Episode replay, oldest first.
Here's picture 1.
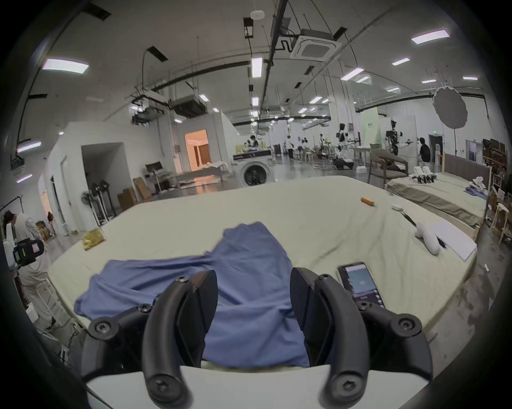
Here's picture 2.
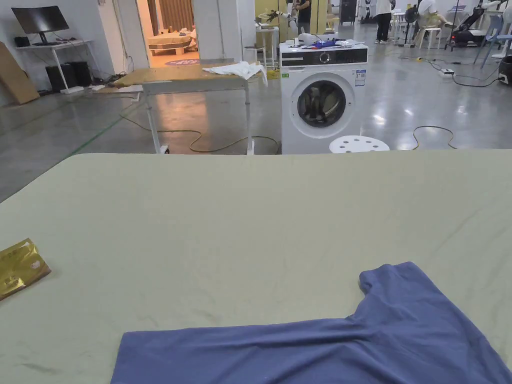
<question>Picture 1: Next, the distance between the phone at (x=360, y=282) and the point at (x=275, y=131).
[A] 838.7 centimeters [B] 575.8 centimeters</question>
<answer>[A]</answer>
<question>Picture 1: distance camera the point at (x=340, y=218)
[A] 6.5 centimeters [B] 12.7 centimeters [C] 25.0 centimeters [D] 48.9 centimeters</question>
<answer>[D]</answer>
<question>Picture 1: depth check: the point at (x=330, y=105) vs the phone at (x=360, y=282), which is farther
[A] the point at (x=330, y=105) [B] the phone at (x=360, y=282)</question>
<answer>[A]</answer>
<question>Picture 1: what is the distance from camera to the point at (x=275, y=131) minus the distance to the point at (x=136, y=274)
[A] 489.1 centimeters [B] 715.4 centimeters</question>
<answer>[B]</answer>
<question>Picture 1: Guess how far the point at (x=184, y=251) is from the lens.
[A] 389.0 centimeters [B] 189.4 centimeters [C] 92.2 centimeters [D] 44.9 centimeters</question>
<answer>[D]</answer>
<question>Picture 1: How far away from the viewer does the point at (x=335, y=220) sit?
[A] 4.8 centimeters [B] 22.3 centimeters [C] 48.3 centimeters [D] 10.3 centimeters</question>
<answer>[C]</answer>
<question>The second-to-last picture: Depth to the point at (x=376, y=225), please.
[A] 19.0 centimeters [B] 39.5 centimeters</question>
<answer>[B]</answer>
